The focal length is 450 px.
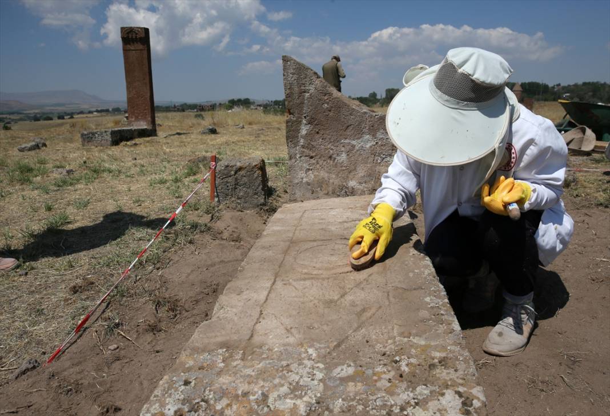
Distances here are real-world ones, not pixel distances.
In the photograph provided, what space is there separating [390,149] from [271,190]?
1.47 m

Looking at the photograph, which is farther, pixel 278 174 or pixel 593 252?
pixel 278 174

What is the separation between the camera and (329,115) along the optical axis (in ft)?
12.3

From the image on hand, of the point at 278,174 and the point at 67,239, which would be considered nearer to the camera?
the point at 67,239

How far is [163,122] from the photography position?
50.2 feet

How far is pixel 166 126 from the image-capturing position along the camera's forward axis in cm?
1380

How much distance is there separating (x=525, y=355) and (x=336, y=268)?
38.3 inches

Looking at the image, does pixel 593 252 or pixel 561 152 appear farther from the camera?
pixel 593 252

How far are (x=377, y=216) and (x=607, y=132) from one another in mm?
8081

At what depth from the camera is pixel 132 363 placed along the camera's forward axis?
2.20 m

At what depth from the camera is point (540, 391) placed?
1.91 m

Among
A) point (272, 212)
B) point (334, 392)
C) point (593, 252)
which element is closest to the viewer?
point (334, 392)

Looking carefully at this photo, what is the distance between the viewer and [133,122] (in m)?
10.8

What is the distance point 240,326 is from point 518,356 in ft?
4.33

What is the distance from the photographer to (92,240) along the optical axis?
3.68 meters

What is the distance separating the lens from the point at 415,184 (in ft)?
7.64

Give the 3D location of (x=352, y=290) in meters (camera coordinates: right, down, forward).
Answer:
(0.21, 0.36, 2.00)

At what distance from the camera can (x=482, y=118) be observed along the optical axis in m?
1.80

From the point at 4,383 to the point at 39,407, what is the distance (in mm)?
309

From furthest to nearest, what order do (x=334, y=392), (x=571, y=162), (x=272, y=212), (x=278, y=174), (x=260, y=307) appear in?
1. (x=571, y=162)
2. (x=278, y=174)
3. (x=272, y=212)
4. (x=260, y=307)
5. (x=334, y=392)

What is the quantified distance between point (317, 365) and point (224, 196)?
9.68ft

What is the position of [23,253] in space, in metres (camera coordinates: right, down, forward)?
(-2.10, 0.34, 3.40)

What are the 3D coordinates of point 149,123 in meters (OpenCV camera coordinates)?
(-3.67, -2.00, 10.73)
